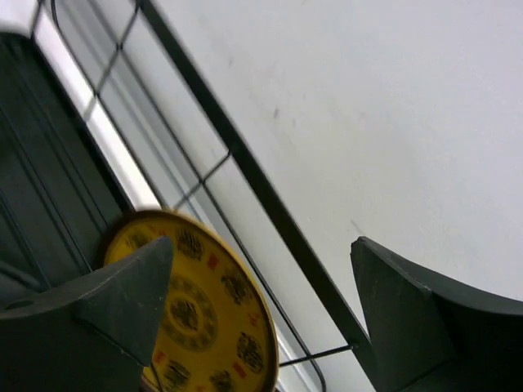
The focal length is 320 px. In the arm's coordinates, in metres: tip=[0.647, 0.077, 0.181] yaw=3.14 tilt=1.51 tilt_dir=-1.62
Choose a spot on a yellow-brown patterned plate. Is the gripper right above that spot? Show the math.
Yellow-brown patterned plate: at (216, 346)
Going straight down, the gripper lands at: (173, 304)
Gap right in the image ≈ 0.030 m
Gap up in the image ≈ -0.024 m
Image right, in the arm's axes = (cos(yaw), sin(yaw)) = (cos(3.14), sin(3.14)) = (-1.000, 0.002)
Image up, in the arm's axes = (-sin(yaw), cos(yaw)) = (-0.002, -1.000)
Move = gap right × image right + gap up × image up = 0.030 × (-1.000, 0.002) + (-0.024) × (-0.002, -1.000) = (-0.030, 0.024) m
Goal = tip + move = (0.647, 0.077) + (-0.030, 0.024) = (0.617, 0.101) m
Distance to move = √((-0.030)² + 0.024²) = 0.038 m
Lined up (within 0.02 m)? 0.038 ≥ 0.02, so no
